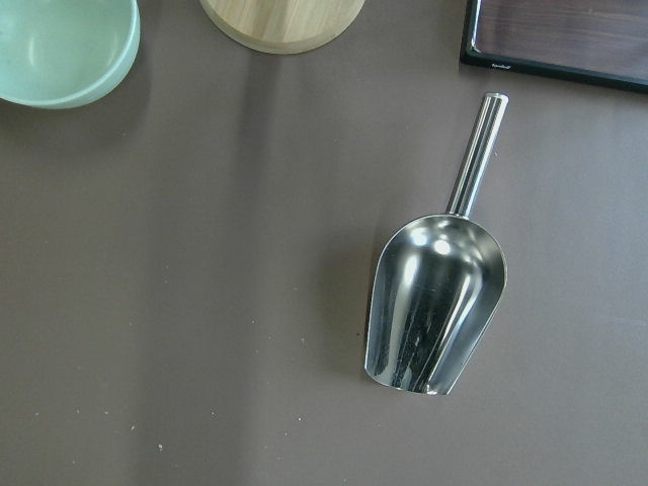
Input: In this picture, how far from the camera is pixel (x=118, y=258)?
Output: It's roughly 38.2 centimeters from the lens.
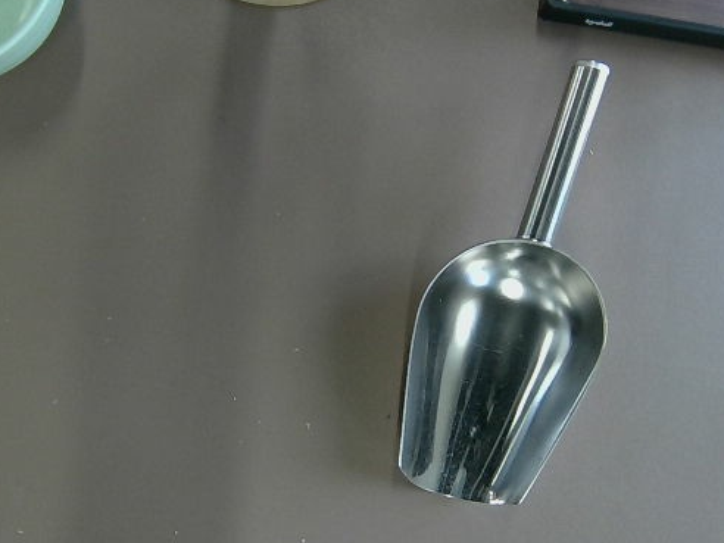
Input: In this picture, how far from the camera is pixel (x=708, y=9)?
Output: It's roughly 40.1 centimeters from the lens.
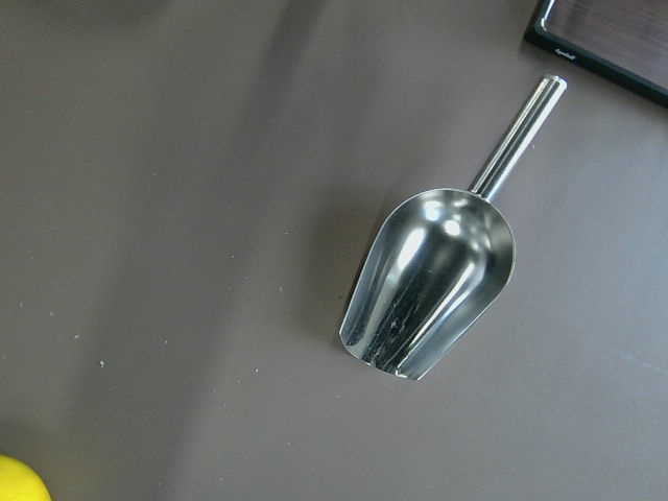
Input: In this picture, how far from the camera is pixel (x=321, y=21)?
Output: It's roughly 36.4 centimeters from the lens.
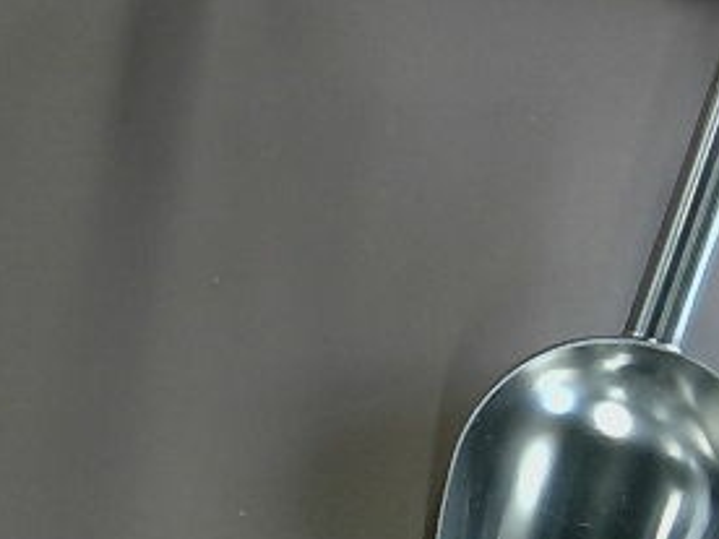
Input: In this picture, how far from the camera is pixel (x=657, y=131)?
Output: It's roughly 42.1 centimeters from the lens.
